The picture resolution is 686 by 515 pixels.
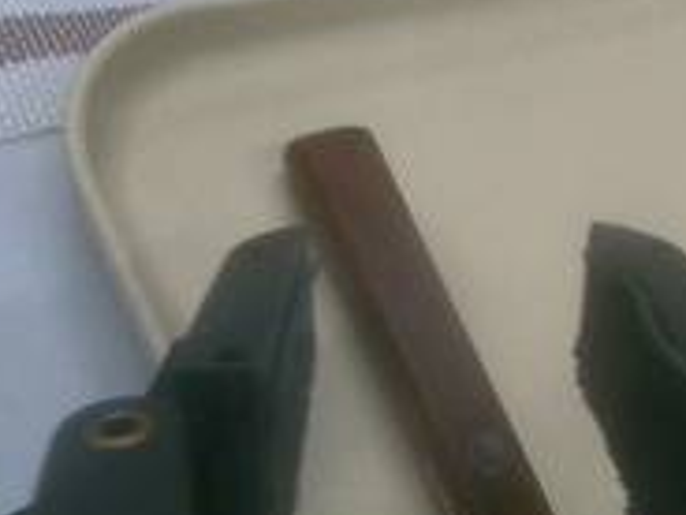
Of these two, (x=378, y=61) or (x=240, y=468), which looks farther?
(x=378, y=61)

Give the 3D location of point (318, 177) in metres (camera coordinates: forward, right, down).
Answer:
(0.138, -0.004, -0.014)

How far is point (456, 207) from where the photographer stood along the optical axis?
0.155 meters

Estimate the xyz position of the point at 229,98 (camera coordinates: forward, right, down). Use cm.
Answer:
(15.2, -2.1, -3.0)

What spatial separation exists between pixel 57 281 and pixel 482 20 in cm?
11.4

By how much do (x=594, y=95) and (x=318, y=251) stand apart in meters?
0.086

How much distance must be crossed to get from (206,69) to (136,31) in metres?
0.017

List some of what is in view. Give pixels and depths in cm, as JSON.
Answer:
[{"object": "handle", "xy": [419, 337], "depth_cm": 12.6}]

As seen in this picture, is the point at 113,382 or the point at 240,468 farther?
the point at 113,382

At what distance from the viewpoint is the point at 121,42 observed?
13.8 centimetres

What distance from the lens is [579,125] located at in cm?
17.8

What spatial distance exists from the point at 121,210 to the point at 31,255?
1.5 cm

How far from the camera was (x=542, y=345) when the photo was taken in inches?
5.65

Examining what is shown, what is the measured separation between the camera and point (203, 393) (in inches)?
2.81

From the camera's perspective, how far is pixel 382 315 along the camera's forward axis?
0.418 ft

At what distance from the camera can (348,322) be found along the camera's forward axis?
13.4 centimetres

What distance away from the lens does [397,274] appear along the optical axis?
0.432 feet
